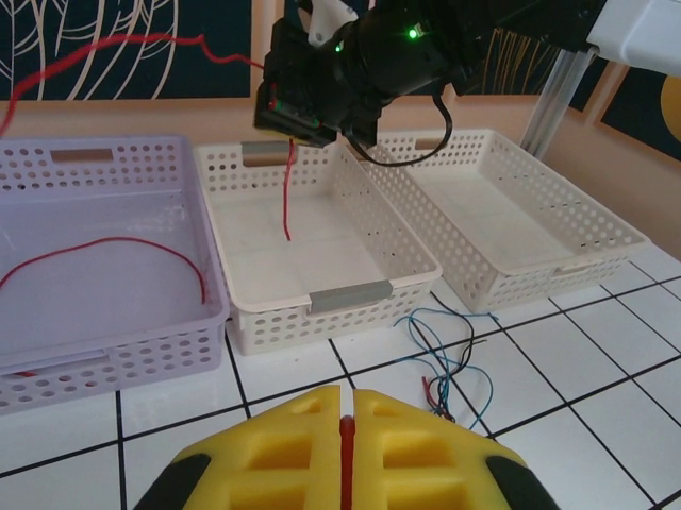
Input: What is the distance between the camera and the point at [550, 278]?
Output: Approx. 0.490 m.
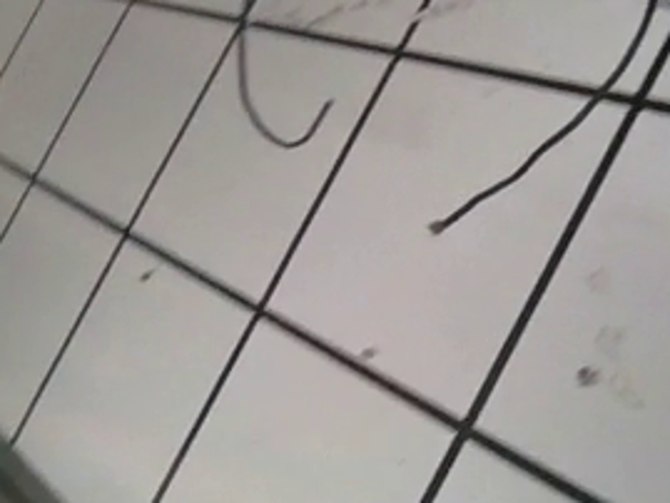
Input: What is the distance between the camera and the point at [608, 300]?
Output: Approx. 0.247 m.
